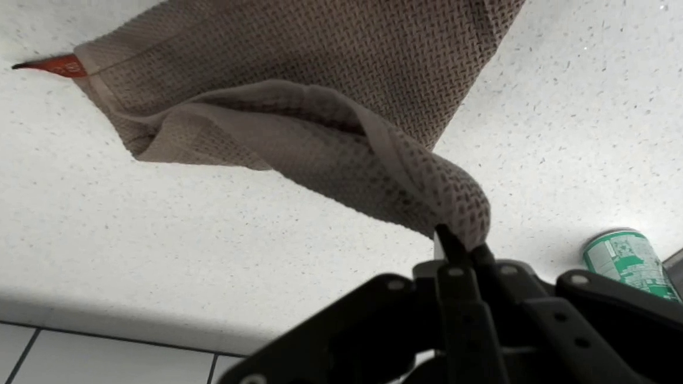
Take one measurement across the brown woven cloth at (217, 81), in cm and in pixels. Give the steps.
Actual size ≈ 22.3 cm
Edge pixels: (81, 61), (451, 117)
Apparent size = sqrt((451 - 81)^2 + (117 - 61)^2) = 374 px
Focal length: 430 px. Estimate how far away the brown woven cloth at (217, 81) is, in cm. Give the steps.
Distance from the camera = focal length * actual size / apparent size = 430 * 22.3 / 374 = 25.6 cm
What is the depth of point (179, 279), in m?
0.439
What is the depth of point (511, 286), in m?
0.117
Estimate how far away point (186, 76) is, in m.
0.258
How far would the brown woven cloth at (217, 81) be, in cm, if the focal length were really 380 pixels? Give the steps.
Distance from the camera = focal length * actual size / apparent size = 380 * 22.3 / 374 = 22.7 cm
